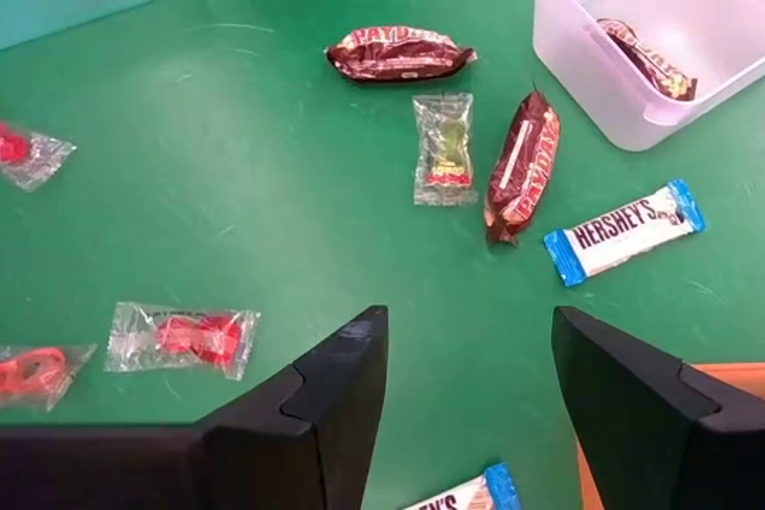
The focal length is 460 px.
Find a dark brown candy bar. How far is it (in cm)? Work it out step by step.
Pixel: (386, 54)
Edge pixels: (327, 55), (473, 50)
Span in pixels = √((473 − 327)² + (55 − 50)²) = 146 px
True span ≈ 9.1 cm
Depth = focal length × true span ÷ span in pixels = 460 × 9.1 ÷ 146 = 28.7 cm
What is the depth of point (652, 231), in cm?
26.6
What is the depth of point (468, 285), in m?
0.26
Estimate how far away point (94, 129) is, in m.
0.29
